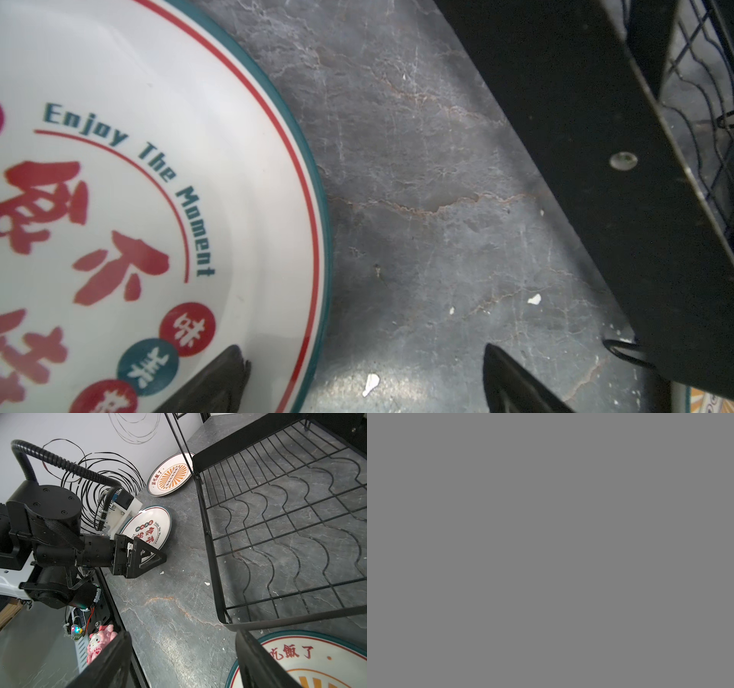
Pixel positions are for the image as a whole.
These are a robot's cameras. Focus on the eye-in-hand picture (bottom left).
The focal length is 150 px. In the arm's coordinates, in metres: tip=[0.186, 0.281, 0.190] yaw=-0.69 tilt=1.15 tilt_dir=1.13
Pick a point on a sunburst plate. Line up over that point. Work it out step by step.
Sunburst plate: pixel (337, 652)
Going straight down, the gripper lands at: (239, 653)
Error right in the image ≈ 0.113 m
Error up in the image ≈ -0.003 m
Image right, in the arm's axes = (cos(yaw), sin(yaw)) = (cos(-0.69), sin(-0.69)) = (0.771, -0.637)
Image up, in the arm's axes = (-sin(yaw), cos(yaw)) = (0.637, 0.771)
Move = error right × image right + error up × image up = 0.113 × (0.771, -0.637) + (-0.003) × (0.637, 0.771) = (0.085, -0.074) m
Target = tip + move = (0.186, 0.281) + (0.085, -0.074) = (0.271, 0.207) m
Distance to move = √(0.085² + (-0.074)²) = 0.113 m
Lined up before the move (within 0.02 m)? 0.113 ≥ 0.02, so no
